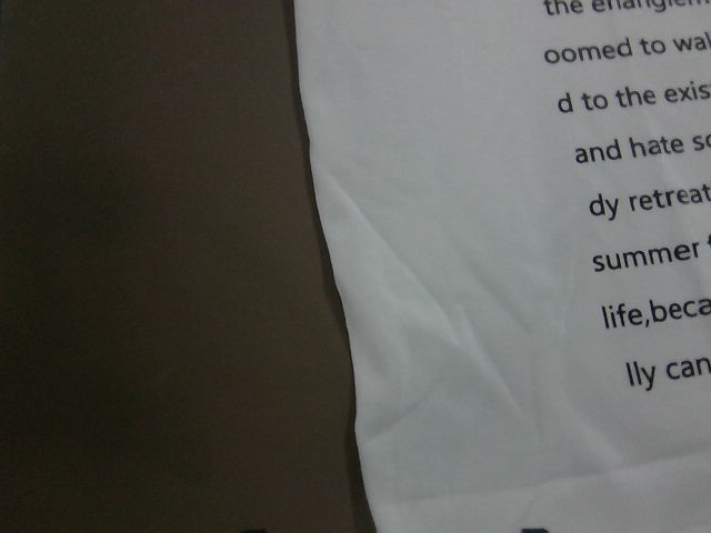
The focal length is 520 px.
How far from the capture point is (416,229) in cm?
19.8

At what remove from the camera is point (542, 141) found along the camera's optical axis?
209 mm

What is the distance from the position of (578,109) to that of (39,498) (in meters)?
0.247

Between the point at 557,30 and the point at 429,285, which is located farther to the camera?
the point at 557,30

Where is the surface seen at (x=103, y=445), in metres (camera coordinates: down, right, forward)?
(0.060, -0.086, 0.177)

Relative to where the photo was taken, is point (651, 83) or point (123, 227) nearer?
point (123, 227)

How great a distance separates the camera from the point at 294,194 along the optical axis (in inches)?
7.76

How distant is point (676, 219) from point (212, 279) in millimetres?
184

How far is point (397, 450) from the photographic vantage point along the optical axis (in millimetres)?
183

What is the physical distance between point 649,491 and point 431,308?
0.105 m

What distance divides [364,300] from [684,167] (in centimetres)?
14.4

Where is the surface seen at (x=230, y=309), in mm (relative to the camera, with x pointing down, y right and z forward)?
(14, -46, 188)

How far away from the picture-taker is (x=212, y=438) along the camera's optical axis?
18.0cm

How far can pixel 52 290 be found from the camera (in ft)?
0.602

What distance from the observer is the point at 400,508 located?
0.180 metres

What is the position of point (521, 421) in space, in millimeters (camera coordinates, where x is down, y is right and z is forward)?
(56, 61, 190)

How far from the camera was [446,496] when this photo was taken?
0.598ft

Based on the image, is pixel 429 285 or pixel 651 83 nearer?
pixel 429 285

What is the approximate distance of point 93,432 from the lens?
0.580 feet

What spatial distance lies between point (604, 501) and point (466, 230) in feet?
0.366

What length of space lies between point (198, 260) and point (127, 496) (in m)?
0.084
